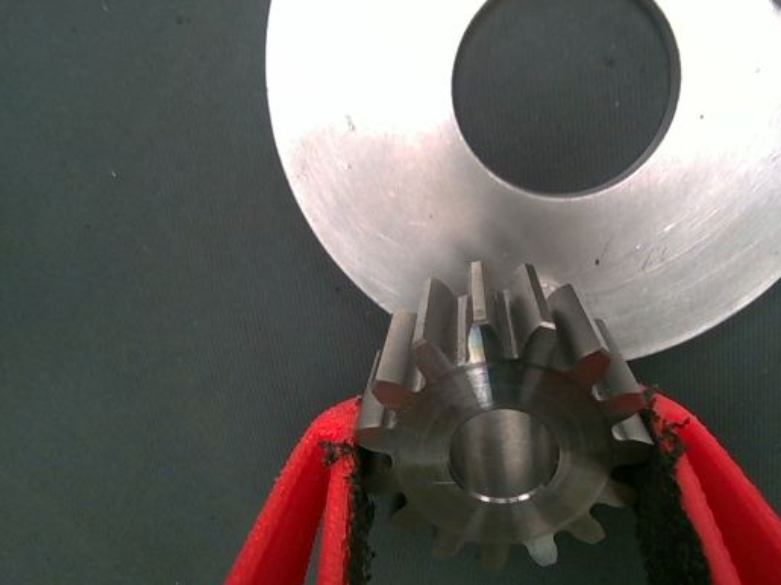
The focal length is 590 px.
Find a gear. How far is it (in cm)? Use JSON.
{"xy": [502, 399], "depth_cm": 7.9}
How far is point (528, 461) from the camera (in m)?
0.08
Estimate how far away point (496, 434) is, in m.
0.08
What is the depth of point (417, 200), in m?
0.14
